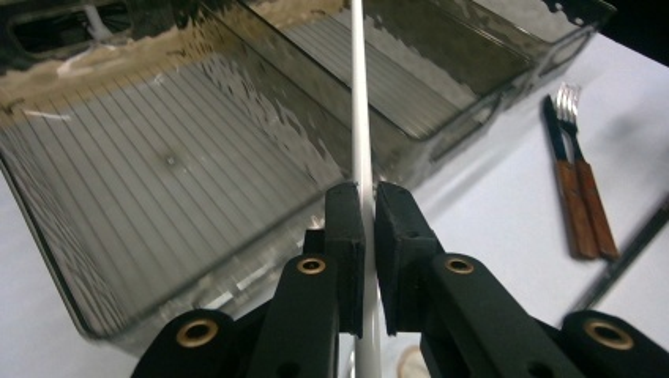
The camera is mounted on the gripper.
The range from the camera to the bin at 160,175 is 25.4 centimeters.
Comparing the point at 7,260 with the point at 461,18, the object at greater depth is the point at 461,18.
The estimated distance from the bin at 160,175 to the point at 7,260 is 10.0 centimeters.
